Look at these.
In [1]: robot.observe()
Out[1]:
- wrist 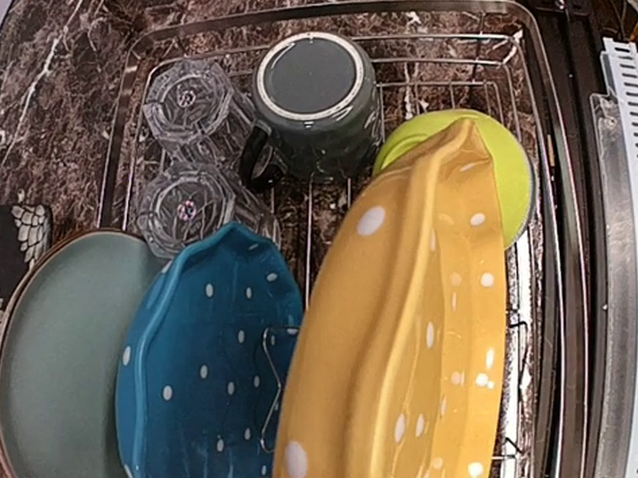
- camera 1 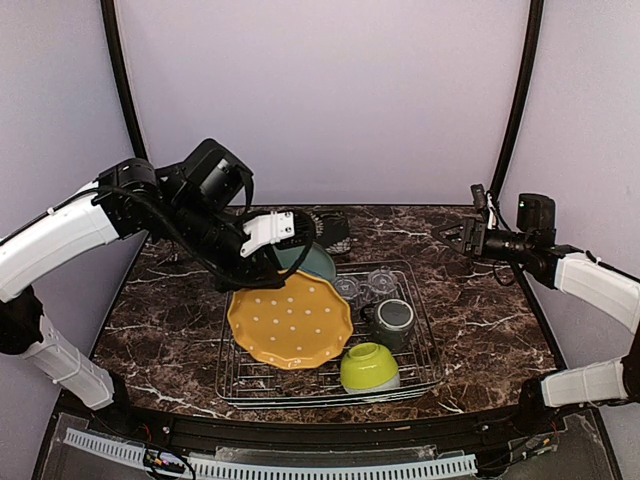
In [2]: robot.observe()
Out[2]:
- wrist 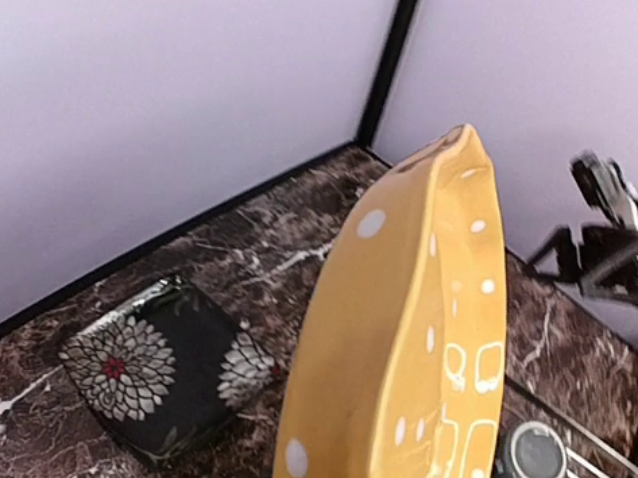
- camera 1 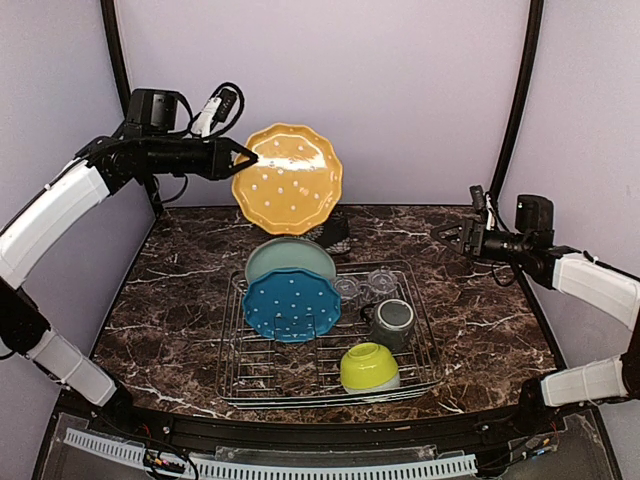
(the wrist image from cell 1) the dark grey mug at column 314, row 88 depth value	11 inches.
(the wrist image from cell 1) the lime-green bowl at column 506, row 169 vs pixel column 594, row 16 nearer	The lime-green bowl at column 506, row 169.
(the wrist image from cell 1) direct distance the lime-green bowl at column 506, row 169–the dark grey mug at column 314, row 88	5 inches.
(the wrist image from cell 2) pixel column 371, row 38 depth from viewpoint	31 inches.
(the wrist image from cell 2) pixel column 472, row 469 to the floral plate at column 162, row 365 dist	16 inches.
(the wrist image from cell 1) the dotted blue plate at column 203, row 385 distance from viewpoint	9 inches.
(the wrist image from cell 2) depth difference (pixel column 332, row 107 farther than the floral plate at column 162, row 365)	13 inches.
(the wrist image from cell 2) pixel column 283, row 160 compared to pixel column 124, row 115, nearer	Pixel column 124, row 115.
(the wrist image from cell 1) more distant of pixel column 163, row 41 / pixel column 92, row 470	Pixel column 163, row 41.
